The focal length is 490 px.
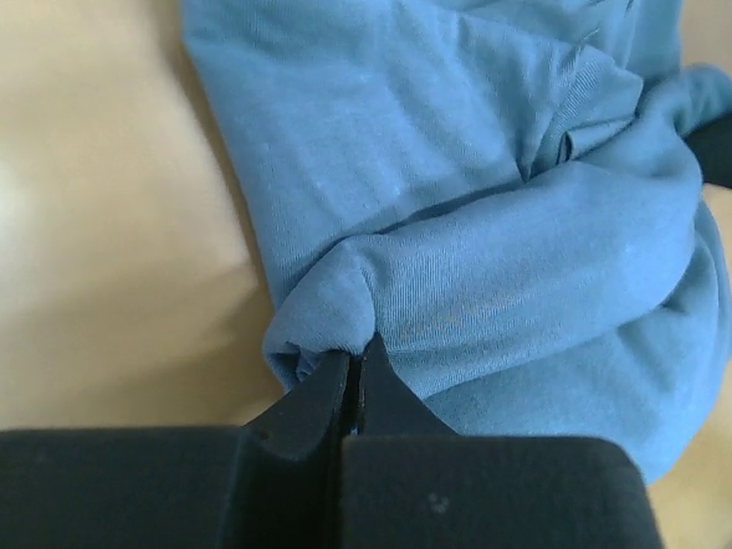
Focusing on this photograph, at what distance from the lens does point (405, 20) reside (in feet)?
0.48

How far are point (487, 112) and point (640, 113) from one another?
0.08 metres

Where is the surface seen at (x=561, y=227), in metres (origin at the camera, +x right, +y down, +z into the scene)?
(0.065, -0.016, 0.161)

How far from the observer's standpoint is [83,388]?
0.408 feet

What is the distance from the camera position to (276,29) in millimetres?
128

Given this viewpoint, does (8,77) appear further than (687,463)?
No

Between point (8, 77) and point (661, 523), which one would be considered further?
point (661, 523)

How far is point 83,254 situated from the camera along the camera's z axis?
0.12 metres

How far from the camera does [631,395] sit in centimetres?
18.7

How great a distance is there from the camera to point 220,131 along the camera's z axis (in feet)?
0.42

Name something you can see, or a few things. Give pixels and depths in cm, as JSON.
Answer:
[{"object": "shirt", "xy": [501, 201], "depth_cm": 15.9}]

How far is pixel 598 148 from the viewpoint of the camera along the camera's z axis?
183 mm

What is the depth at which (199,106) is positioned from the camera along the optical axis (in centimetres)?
12.5

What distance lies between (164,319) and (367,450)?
11.2 centimetres

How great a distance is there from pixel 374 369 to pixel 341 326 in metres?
0.02

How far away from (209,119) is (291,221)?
3.4cm

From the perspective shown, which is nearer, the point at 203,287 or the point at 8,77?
the point at 8,77

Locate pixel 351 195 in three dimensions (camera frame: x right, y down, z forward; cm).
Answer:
(-0.4, -2.4, 14.6)
